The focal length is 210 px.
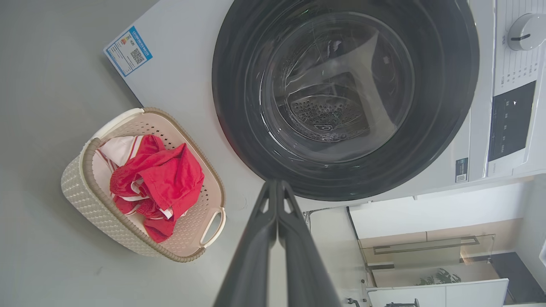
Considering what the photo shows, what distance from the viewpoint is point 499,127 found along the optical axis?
1.048ft

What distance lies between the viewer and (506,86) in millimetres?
283

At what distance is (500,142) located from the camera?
0.335 m

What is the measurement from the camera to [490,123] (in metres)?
0.317

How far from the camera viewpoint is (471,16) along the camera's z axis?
243 millimetres

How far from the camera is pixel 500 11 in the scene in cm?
23.1

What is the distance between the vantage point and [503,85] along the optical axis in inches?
11.08

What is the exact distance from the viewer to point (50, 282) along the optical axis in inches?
11.43

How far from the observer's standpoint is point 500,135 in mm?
328
